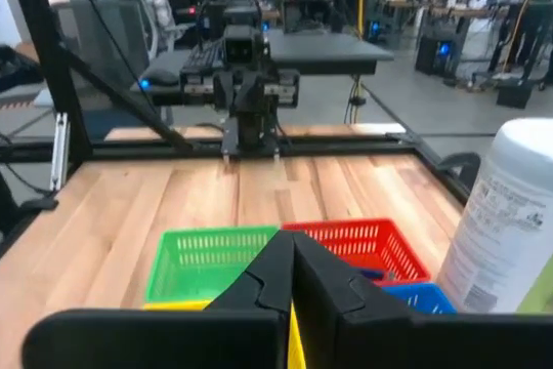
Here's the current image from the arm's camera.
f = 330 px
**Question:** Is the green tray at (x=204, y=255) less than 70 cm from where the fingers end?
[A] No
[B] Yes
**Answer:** B

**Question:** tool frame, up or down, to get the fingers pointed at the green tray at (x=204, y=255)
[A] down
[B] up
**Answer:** A

